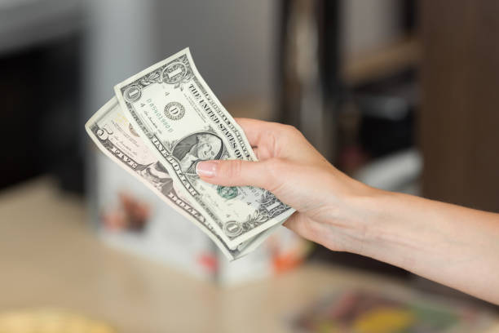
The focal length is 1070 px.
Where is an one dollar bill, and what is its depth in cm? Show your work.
Pixel: (175, 147)
Edge pixels: (126, 80), (260, 241)
Apparent span = sqrt((260 - 126)^2 + (241 - 80)^2) = 209 px
True span ≈ 15.8 cm
Depth = focal length * true span / apparent span = 1070 * 15.8 / 209 = 80.9 cm
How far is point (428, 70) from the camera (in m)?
1.09
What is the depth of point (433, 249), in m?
0.79
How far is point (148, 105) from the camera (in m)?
0.80
